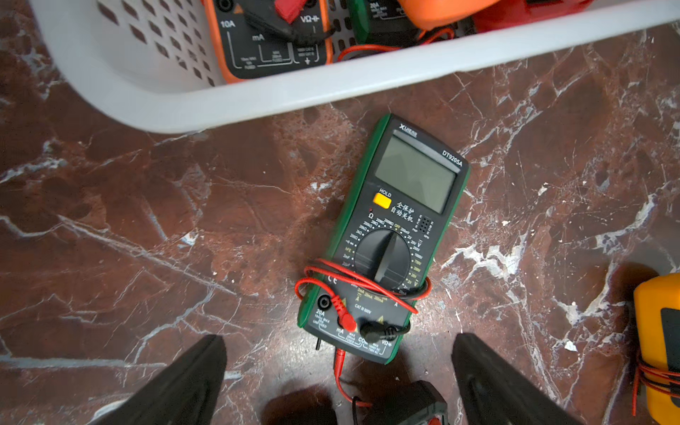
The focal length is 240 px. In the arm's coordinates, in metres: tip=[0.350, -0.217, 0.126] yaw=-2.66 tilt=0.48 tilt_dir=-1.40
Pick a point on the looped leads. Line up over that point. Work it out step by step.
Looped leads: at (353, 275)
Going straight down, the gripper lands at: (322, 286)
Error right in the image ≈ 0.022 m
Error up in the image ≈ 0.008 m
Image right, in the arm's axes = (cos(yaw), sin(yaw)) = (cos(-2.66), sin(-2.66)) = (-0.886, -0.463)
Image up, in the arm's axes = (-sin(yaw), cos(yaw)) = (0.463, -0.886)
Move = error right * image right + error up * image up = 0.022 * (-0.886, -0.463) + 0.008 * (0.463, -0.886) = (-0.016, -0.017) m
Goal = tip + move = (0.350, -0.217) + (-0.016, -0.017) = (0.334, -0.234) m
Distance to move = sqrt((-0.016)^2 + (-0.017)^2) = 0.023 m
Lined up to begin with (within 0.02 m)? 0.023 >= 0.02, so no
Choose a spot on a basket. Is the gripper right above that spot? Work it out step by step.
Basket: at (367, 79)
Going straight down, the gripper lands at: (322, 286)
Error right in the image ≈ 0.014 m
Error up in the image ≈ 0.103 m
Image right, in the arm's axes = (cos(yaw), sin(yaw)) = (cos(-2.66), sin(-2.66)) = (-0.886, -0.463)
Image up, in the arm's axes = (-sin(yaw), cos(yaw)) = (0.463, -0.886)
Move = error right * image right + error up * image up = 0.014 * (-0.886, -0.463) + 0.103 * (0.463, -0.886) = (0.035, -0.098) m
Goal = tip + move = (0.350, -0.217) + (0.035, -0.098) = (0.385, -0.315) m
Distance to move = sqrt(0.035^2 + (-0.098)^2) = 0.104 m
Lined up (within 0.02 m)? 0.104 >= 0.02, so no
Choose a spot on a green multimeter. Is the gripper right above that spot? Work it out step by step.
Green multimeter: at (386, 239)
Going straight down, the gripper lands at: (322, 286)
Error right in the image ≈ 0.050 m
Error up in the image ≈ 0.029 m
Image right, in the arm's axes = (cos(yaw), sin(yaw)) = (cos(-2.66), sin(-2.66)) = (-0.886, -0.463)
Image up, in the arm's axes = (-sin(yaw), cos(yaw)) = (0.463, -0.886)
Move = error right * image right + error up * image up = 0.050 * (-0.886, -0.463) + 0.029 * (0.463, -0.886) = (-0.031, -0.049) m
Goal = tip + move = (0.350, -0.217) + (-0.031, -0.049) = (0.319, -0.266) m
Distance to move = sqrt((-0.031)^2 + (-0.049)^2) = 0.058 m
Lined up (within 0.02 m)? 0.058 >= 0.02, so no
